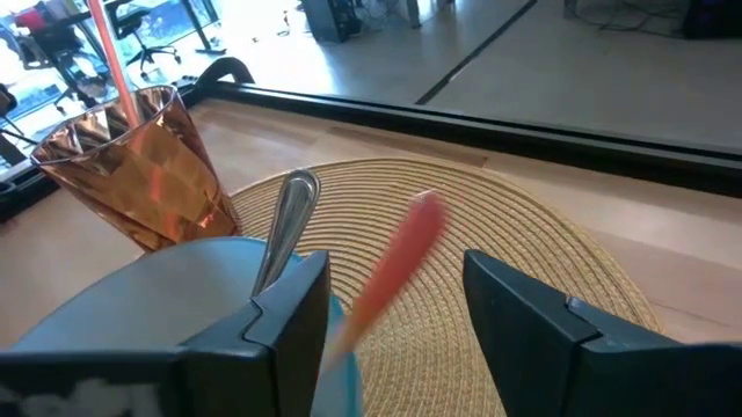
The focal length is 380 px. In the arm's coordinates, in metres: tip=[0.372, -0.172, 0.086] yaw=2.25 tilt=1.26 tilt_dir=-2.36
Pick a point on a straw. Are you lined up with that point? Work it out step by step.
Straw: at (110, 58)
Spot straight below the gripper: (458, 408)
Error right in the image: about -0.179 m
Error up in the image: about 0.186 m
Image right, in the arm's axes = (cos(yaw), sin(yaw)) = (cos(2.25), sin(2.25)) = (-0.628, 0.778)
Image up, in the arm's axes = (-sin(yaw), cos(yaw)) = (-0.778, -0.628)
Move = error right * image right + error up * image up = -0.179 * (-0.628, 0.778) + 0.186 * (-0.778, -0.628) = (-0.032, -0.256) m
Target = tip + move = (0.372, -0.172) + (-0.032, -0.256) = (0.340, -0.428) m
Length of the move = sqrt((-0.032)^2 + (-0.256)^2) = 0.258 m
Lined up (within 0.02 m)? 0.258 >= 0.02, so no
